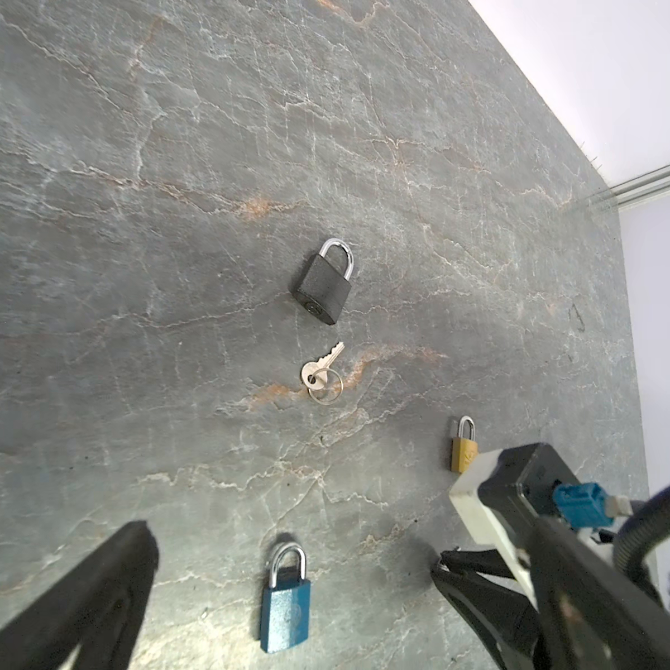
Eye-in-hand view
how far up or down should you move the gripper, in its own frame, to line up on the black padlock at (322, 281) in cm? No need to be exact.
up 1 cm
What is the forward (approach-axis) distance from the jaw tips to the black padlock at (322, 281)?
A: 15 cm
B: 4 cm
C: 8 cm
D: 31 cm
A
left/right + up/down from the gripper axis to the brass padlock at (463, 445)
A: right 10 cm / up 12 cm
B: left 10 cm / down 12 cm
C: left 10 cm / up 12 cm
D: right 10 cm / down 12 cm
D
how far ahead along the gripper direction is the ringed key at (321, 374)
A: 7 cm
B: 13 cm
B
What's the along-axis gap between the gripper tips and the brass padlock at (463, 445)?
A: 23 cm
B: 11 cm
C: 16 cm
C
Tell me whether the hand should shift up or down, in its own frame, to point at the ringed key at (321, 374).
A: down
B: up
A
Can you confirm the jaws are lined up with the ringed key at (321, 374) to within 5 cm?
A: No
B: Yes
B
